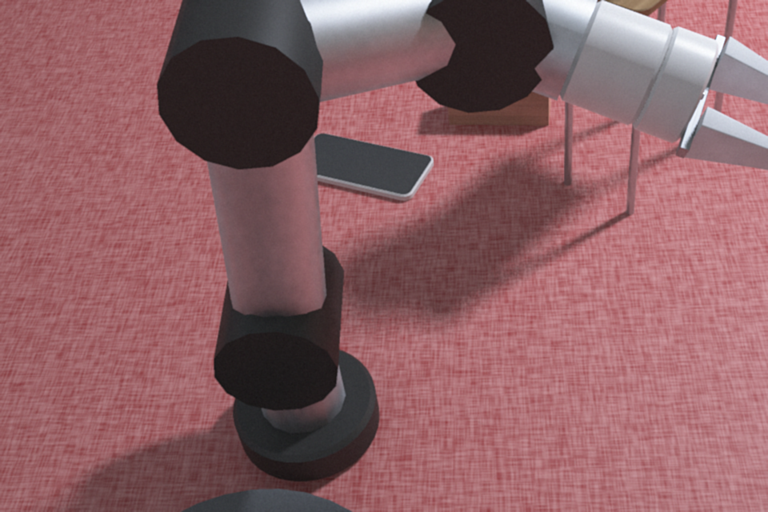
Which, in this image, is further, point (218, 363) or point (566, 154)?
point (566, 154)

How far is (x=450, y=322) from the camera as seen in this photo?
35.60 inches

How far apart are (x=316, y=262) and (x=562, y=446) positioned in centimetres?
26.3

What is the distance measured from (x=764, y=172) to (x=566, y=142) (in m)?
0.202

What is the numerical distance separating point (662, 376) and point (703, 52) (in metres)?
0.320

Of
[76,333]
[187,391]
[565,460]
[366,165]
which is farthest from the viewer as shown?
[366,165]

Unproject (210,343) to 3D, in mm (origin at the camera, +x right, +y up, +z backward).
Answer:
(-159, -80, -920)

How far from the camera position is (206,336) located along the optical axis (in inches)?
36.49

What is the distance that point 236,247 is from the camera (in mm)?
658

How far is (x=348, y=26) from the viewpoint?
578 millimetres

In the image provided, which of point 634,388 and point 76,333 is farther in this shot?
point 76,333

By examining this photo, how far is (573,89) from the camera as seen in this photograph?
629 mm

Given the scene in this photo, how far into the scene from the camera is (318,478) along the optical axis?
2.616 ft

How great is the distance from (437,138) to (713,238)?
12.40 inches

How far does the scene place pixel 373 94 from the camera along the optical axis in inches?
45.94

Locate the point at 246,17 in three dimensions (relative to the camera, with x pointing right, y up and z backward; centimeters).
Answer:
(-7.4, 12.7, -53.6)

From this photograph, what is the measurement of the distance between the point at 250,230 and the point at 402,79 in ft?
0.442

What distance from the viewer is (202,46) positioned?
526mm

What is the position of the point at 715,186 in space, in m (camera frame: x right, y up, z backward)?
(0.327, 0.069, -0.991)

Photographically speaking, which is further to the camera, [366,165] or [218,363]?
[366,165]

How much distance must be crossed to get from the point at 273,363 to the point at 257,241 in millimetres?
107

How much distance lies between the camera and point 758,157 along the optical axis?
620 millimetres

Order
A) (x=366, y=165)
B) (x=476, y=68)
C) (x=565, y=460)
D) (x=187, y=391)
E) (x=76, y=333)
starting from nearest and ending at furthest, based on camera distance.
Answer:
(x=476, y=68)
(x=565, y=460)
(x=187, y=391)
(x=76, y=333)
(x=366, y=165)
